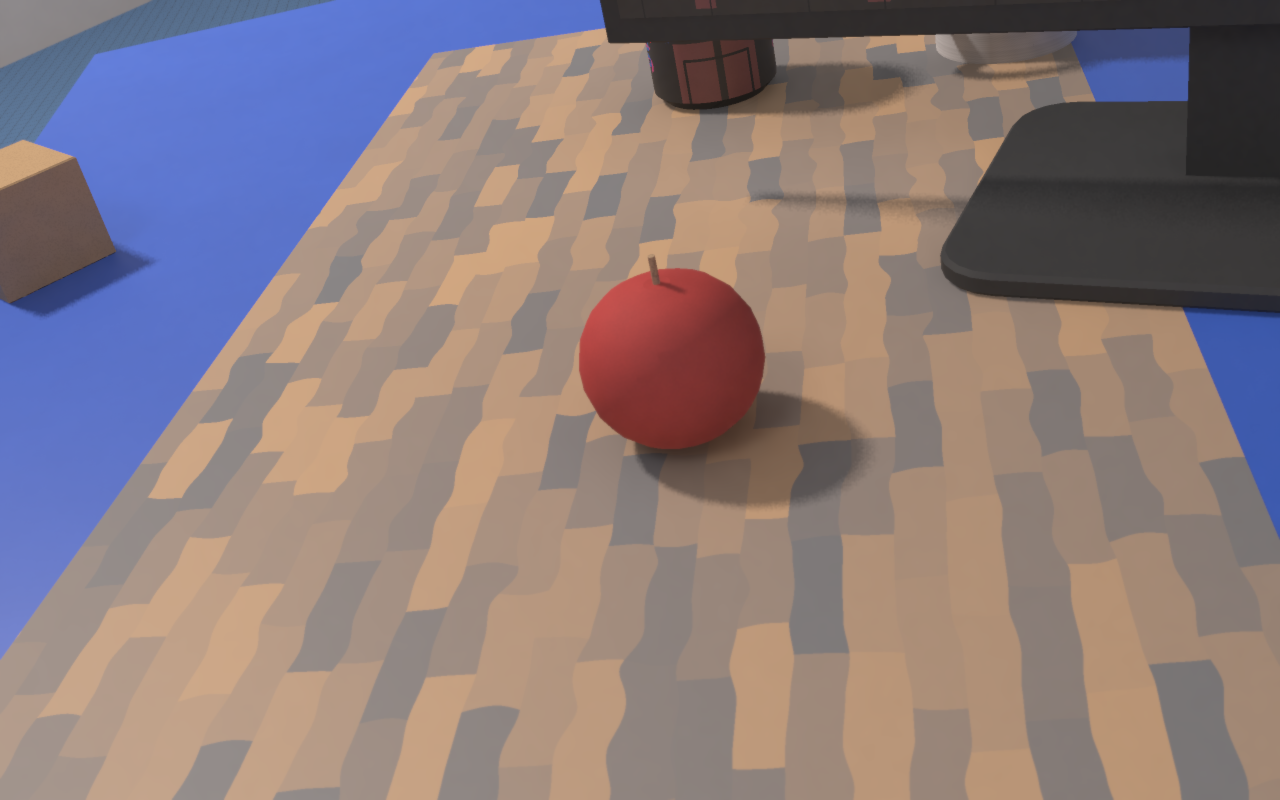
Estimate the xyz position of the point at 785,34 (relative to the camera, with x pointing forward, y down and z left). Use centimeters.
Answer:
(59.3, -15.7, -6.2)

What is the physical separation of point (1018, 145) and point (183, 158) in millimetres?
504

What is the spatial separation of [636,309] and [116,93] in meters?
0.688

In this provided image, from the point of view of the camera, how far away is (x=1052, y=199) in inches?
22.23

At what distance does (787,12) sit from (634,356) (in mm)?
215

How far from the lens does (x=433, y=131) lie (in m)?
0.801

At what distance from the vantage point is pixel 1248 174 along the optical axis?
55.0 cm

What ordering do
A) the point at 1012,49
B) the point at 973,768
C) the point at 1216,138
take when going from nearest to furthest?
the point at 973,768 → the point at 1216,138 → the point at 1012,49

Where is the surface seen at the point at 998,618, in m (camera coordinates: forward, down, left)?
(0.382, 0.060, -0.099)

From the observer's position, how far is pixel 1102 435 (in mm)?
443

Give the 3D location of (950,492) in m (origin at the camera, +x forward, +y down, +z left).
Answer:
(0.432, 0.029, -0.097)

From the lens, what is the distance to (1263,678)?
34.7 centimetres

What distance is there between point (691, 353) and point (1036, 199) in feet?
0.665

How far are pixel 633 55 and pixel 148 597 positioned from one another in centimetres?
50.3

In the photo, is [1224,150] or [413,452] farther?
[1224,150]

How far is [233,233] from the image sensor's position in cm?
72.6

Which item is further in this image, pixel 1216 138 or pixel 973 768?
pixel 1216 138

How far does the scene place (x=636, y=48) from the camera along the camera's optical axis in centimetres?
86.1

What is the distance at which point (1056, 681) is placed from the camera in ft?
1.176

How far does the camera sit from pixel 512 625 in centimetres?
41.7

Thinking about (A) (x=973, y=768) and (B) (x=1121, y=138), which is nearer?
(A) (x=973, y=768)

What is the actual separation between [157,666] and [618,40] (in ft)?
1.138

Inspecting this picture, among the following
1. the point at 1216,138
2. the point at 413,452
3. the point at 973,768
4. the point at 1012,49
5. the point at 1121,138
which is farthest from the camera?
the point at 1012,49
